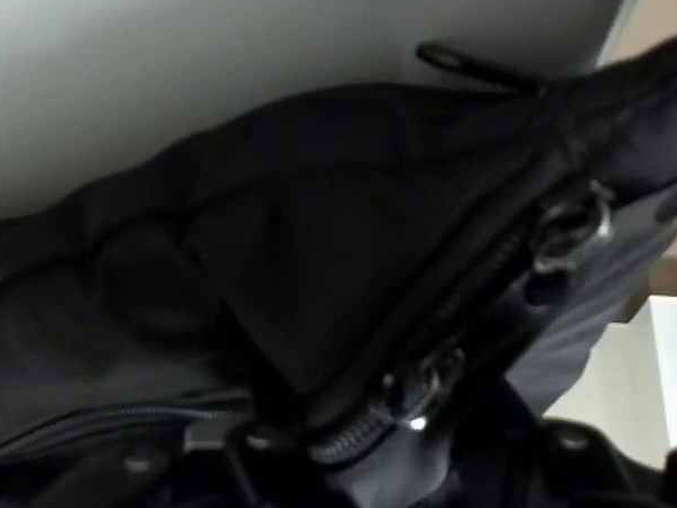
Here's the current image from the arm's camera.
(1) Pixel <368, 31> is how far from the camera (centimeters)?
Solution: 15.6
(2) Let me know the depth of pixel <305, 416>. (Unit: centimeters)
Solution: 14.8
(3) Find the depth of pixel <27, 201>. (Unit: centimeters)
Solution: 20.3
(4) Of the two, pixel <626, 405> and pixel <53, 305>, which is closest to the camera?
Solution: pixel <53, 305>
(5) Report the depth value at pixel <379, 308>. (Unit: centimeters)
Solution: 14.9
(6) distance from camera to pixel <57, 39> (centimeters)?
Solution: 15.5
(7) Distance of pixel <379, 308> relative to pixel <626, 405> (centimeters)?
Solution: 274.5
